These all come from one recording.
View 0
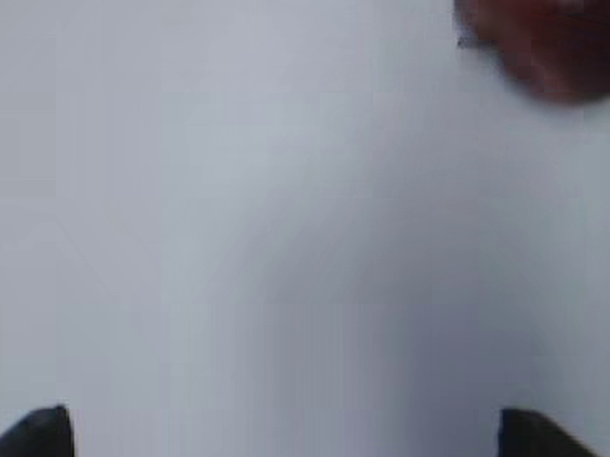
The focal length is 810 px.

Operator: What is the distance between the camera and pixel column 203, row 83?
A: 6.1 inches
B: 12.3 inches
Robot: B
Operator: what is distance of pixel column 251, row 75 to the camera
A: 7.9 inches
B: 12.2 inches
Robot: B
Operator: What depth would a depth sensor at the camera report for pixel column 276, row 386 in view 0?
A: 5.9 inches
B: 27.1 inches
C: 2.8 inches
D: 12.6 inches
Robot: D
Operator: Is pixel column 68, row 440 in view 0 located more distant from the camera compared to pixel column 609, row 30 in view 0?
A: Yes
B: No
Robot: B
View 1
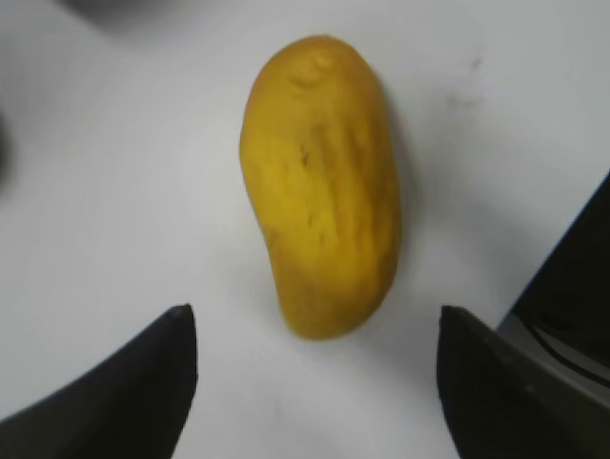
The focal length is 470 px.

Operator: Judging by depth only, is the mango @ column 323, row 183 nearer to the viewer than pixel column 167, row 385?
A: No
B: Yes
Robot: A
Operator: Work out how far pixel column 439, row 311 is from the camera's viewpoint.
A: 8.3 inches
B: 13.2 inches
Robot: A
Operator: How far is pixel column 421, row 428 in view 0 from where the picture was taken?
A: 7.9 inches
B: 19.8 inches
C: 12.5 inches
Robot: C
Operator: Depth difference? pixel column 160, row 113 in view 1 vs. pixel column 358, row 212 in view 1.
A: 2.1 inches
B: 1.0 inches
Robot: A
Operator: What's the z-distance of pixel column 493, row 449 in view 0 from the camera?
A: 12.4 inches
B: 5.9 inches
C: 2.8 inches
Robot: A
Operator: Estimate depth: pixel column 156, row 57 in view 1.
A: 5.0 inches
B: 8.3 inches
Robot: B
